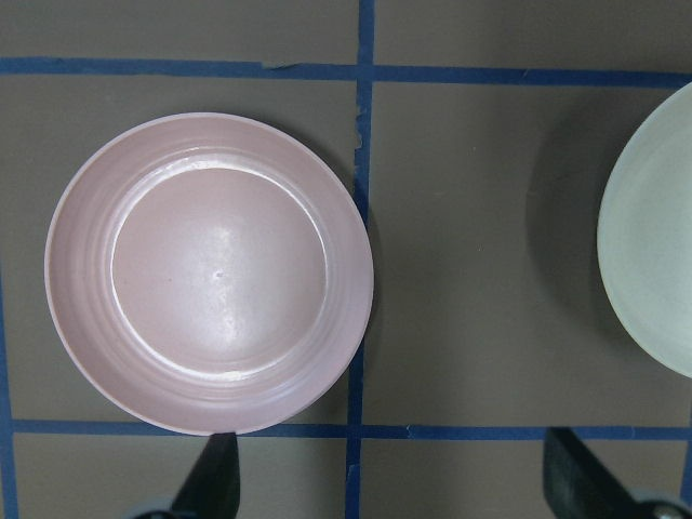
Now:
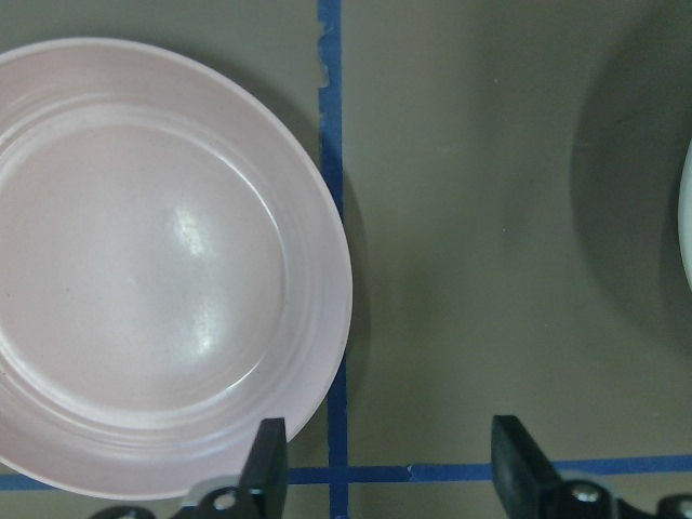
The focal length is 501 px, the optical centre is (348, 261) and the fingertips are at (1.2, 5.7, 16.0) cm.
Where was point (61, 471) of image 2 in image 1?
[156, 413]
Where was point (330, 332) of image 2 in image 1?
[355, 318]
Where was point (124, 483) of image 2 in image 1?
[200, 424]
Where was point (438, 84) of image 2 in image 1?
[435, 149]
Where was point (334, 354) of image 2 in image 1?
[358, 333]
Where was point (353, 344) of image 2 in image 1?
[370, 329]
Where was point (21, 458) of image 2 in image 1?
[128, 402]
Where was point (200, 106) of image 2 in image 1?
[275, 157]
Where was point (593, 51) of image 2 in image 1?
[541, 130]
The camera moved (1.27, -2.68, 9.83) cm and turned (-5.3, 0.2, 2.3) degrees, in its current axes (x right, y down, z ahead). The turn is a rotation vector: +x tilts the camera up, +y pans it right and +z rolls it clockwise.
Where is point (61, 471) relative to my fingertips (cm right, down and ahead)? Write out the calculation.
Same point in image 1: (156, 413)
Lens distortion: small
Without the rotation = (156, 413) rotated by (5.3, -0.2, -2.3) degrees = (164, 371)
Shift in x = 164 - 61 = 103 px
Pixels from centre = 164 - 348 = -184 px
Depth = (focal length × move right - pixels from centre × move ahead) / shift = (501 × 1.27 - (-184) × 9.83) / 103 = (636.27 - (-1808.72)) / 103 = 2444.99 / 103 = 23.7 cm
Right of the camera = (x - centre x) × depth / focal length = (61 - 348) × 23.7 / 501 = -13.6 cm
Down from the camera = (y - centre y) × depth / focal length = (471 - 261) × 23.7 / 501 = 9.9 cm
From the fingertips = (right, down, depth) - fingertips = (-13.6, 9.9, 23.7) - (1.2, 5.7, 16.0) = (-14.8, 4.2, 7.7) cm
Between the fingers? no
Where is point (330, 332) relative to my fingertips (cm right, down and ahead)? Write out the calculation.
Same point in image 1: (355, 318)
Lens distortion: small
Without the rotation = (355, 318) rotated by (5.3, -0.2, -2.3) degrees = (355, 271)
Shift in y = 271 - 332 = -61 px
Pixels from centre = 271 - 261 = 10 px
Depth = (focal length × move down - pixels from centre × move ahead) / shift = (501 × (-2.68) - 10 × 9.83) / (-61) = (-1342.68 - 98.3) / (-61) = -1440.98 / (-61) = 23.6 cm
Right of the camera = (x - centre x) × depth / focal length = (330 - 348) × 23.6 / 501 = -0.8 cm
Down from the camera = (y - centre y) × depth / focal length = (332 - 261) × 23.6 / 501 = 3.3 cm
From the fingertips = (right, down, depth) - fingertips = (-0.8, 3.3, 23.6) - (1.2, 5.7, 16.0) = (-2.0, -2.4, 7.6) cm
Between the fingers? no
